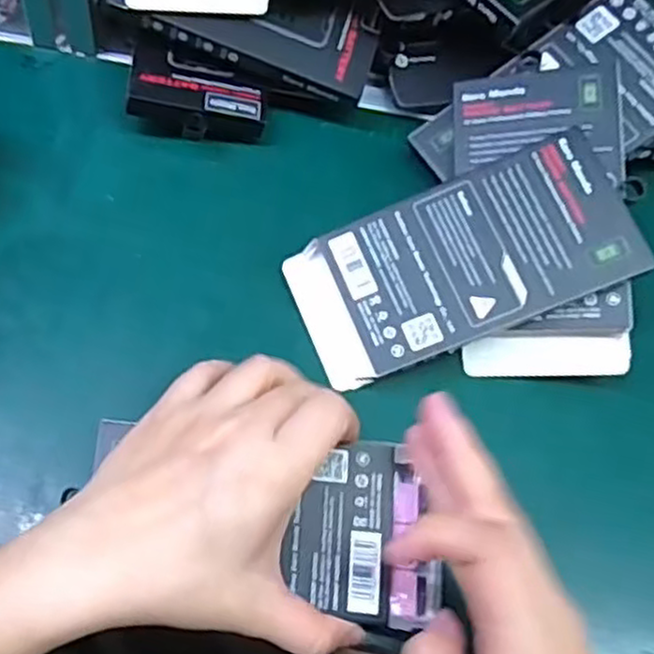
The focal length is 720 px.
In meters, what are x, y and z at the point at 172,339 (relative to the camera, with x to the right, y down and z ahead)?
(-0.082, 0.007, 0.365)

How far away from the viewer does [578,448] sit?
1.231 ft

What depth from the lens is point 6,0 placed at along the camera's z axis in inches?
16.46

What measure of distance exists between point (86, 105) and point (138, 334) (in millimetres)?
153

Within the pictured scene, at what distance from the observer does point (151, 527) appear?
25.9 centimetres

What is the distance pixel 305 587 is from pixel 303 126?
0.26 m

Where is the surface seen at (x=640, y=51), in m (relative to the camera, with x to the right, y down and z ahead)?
(0.150, -0.137, 0.409)

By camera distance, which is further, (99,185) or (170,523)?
(99,185)

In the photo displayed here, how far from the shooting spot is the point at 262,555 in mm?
283

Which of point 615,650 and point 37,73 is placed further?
point 37,73

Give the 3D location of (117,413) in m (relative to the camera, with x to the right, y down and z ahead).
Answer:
(-0.107, 0.044, 0.345)

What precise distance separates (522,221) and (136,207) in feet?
0.65

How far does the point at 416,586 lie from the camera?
0.31m

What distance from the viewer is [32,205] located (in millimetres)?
376

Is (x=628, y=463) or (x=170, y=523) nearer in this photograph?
(x=170, y=523)

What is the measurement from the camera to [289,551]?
0.31m

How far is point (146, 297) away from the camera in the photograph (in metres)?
0.37

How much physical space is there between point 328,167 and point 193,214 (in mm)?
84

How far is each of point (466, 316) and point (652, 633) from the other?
0.535 feet

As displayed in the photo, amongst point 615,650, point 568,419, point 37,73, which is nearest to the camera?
point 615,650

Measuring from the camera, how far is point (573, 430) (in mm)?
378

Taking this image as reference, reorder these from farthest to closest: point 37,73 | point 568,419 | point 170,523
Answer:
point 37,73, point 568,419, point 170,523

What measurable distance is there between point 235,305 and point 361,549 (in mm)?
142
